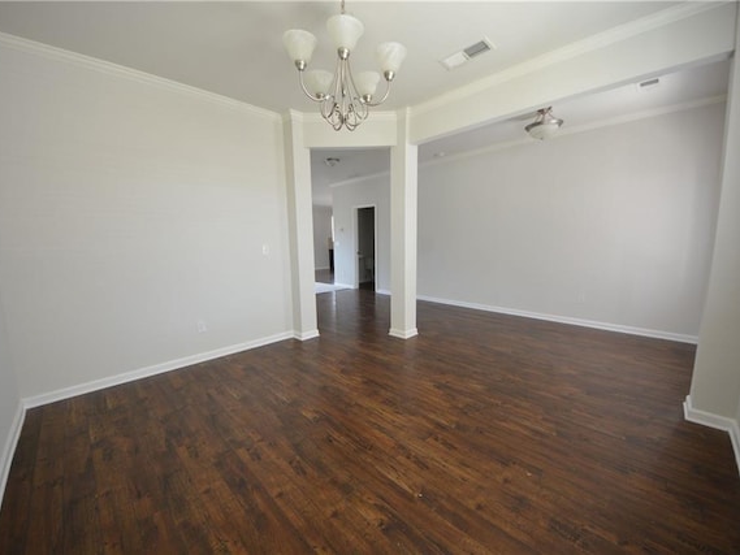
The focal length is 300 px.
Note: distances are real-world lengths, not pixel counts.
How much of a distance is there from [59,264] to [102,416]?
4.14 feet

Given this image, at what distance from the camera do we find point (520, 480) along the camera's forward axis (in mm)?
1643

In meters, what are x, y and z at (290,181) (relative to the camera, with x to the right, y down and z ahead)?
(-0.99, -1.20, 3.73)

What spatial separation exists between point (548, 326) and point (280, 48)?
4.63 meters

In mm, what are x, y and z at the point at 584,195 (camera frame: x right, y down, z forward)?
(3012, -1153, 4273)

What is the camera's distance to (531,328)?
4.36 meters

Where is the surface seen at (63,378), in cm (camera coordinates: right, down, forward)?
(-256, 84, 247)

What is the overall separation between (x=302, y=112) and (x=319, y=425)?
3.40 metres

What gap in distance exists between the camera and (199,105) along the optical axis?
10.0 ft

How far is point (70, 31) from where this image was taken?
2103 millimetres

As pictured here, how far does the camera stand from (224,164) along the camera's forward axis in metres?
3.27

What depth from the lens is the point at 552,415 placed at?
7.32ft

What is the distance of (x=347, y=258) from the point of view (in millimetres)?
7980

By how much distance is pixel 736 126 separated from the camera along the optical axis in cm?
187

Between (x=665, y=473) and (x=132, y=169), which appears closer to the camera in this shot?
(x=665, y=473)

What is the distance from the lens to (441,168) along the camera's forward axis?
5806 millimetres

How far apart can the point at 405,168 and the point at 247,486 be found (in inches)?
134

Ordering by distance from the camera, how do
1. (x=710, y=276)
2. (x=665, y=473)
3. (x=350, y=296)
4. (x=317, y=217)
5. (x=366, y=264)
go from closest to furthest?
(x=665, y=473), (x=710, y=276), (x=350, y=296), (x=366, y=264), (x=317, y=217)

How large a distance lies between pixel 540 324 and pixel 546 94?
318 centimetres

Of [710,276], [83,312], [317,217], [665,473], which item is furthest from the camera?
[317,217]

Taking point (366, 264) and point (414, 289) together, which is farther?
point (366, 264)

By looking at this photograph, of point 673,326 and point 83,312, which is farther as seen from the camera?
point 673,326

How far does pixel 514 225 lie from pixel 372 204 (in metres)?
3.25
